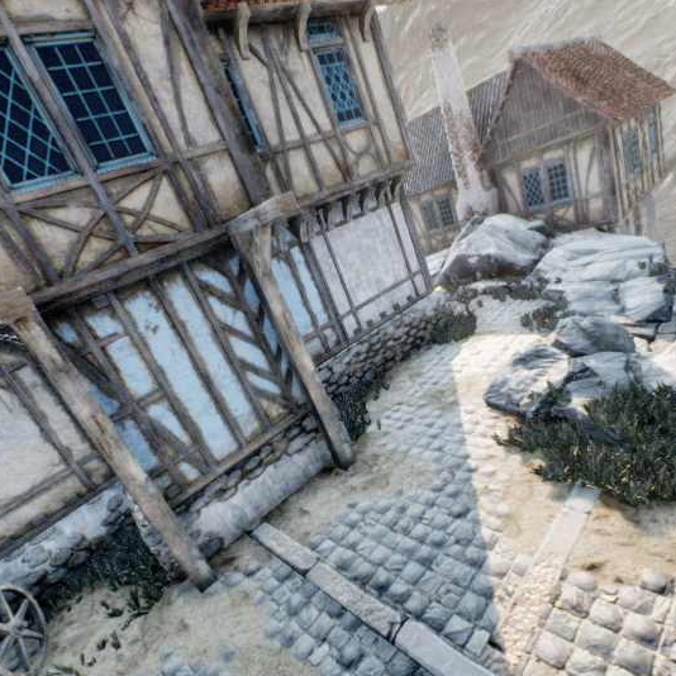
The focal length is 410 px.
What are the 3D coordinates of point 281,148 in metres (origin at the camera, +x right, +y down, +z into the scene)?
(-0.97, -3.29, 7.34)

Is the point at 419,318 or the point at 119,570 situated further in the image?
the point at 419,318

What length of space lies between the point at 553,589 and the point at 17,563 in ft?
23.9

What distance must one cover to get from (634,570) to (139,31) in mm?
7709

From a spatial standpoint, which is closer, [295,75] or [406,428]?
[406,428]

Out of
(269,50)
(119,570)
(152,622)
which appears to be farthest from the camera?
(269,50)

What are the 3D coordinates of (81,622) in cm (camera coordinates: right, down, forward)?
(-358, 399, 556)

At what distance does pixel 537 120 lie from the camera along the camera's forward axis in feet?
45.4

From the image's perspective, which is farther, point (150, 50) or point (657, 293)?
point (657, 293)

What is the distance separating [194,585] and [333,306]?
558 centimetres

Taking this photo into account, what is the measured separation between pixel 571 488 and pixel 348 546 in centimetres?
277

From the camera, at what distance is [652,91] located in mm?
15081

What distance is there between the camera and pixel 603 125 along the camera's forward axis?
12.6m

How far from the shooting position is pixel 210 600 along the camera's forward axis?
5025 millimetres

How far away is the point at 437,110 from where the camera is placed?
18938 mm

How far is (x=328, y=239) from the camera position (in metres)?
8.63

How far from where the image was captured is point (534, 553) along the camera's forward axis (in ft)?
13.0

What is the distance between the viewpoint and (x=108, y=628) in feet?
17.2

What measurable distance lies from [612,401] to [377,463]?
3360mm

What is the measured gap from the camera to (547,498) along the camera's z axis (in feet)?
14.8

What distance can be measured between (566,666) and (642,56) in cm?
6663

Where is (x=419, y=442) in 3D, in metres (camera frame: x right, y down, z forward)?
(1.34, 1.71, 6.45)

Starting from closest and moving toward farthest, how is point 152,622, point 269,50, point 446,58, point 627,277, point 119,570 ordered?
point 152,622
point 119,570
point 269,50
point 627,277
point 446,58
